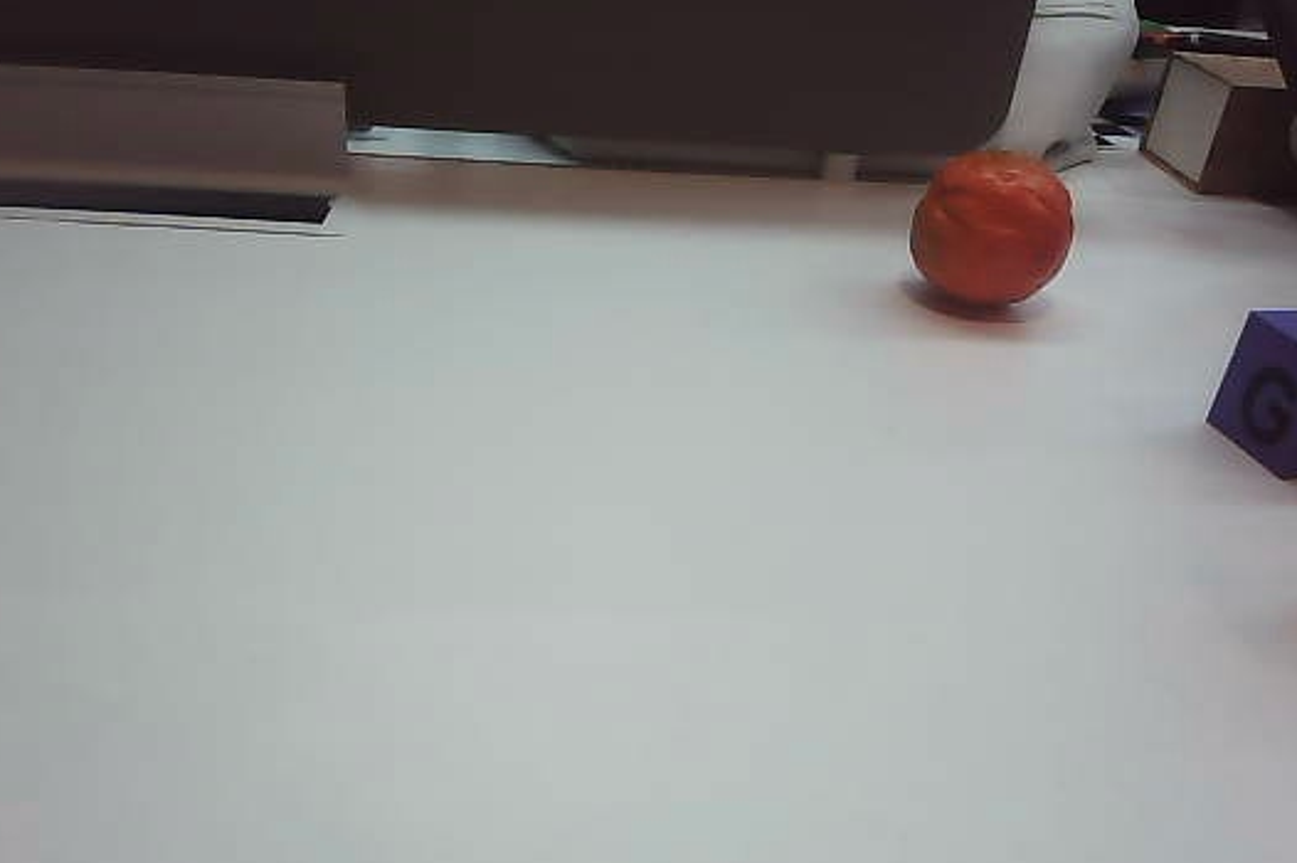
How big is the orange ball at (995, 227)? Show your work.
True span ~ 7.4 cm
Edges: (925, 192), (1061, 260)
Span in pixels = sqrt((1061 - 925)**2 + (260 - 192)**2) = 152 px
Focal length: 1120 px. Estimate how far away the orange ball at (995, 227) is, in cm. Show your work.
Distance from the camera = focal length * true span / span in pixels = 1120 * 7.4 / 152 = 54.5 cm
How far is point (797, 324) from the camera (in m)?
0.556
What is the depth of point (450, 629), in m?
0.342
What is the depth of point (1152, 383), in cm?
52.3
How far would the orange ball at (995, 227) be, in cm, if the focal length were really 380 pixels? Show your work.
Distance from the camera = focal length * true span / span in pixels = 380 * 7.4 / 152 = 18.5 cm
